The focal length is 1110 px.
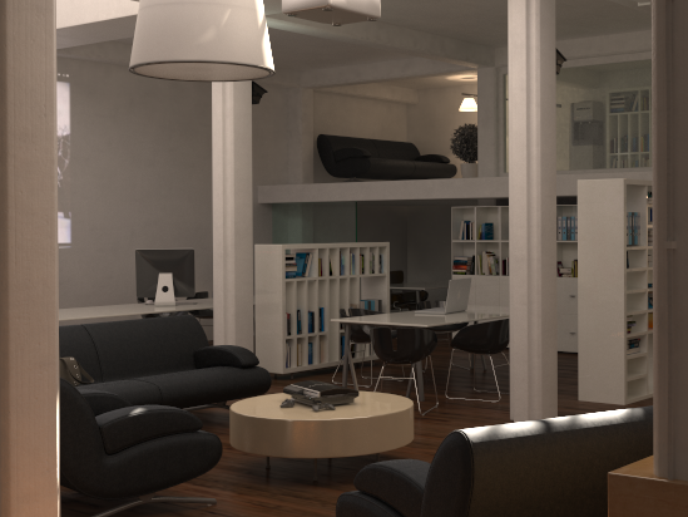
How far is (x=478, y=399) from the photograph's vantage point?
1359cm

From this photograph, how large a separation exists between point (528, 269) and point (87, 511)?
5378 mm

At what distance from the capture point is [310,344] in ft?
53.0

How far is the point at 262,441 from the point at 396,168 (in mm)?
14311

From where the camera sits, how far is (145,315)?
728 inches

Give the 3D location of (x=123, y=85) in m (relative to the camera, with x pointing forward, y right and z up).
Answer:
(19.98, -3.86, 3.04)

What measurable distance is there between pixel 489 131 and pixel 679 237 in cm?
1590

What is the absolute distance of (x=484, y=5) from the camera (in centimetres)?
1587

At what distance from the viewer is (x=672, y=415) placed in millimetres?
4138

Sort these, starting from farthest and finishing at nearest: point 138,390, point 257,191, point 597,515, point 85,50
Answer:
point 257,191 > point 85,50 > point 138,390 > point 597,515

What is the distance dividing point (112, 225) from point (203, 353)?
760 centimetres

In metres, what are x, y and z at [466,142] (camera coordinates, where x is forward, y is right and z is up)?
(20.96, 2.33, 2.20)

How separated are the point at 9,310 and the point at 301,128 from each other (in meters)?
16.1

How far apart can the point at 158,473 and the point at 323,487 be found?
1511 mm

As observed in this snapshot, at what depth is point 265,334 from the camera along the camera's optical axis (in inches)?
623

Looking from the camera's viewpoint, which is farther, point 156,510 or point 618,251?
point 618,251

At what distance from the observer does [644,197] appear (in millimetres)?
13461

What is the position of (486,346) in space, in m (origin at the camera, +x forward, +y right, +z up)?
(13.59, 1.76, -1.09)

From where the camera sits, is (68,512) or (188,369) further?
(188,369)

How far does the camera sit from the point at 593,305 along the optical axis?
1329 cm

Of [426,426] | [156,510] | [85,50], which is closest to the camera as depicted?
[156,510]

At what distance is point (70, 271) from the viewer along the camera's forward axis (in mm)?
19245
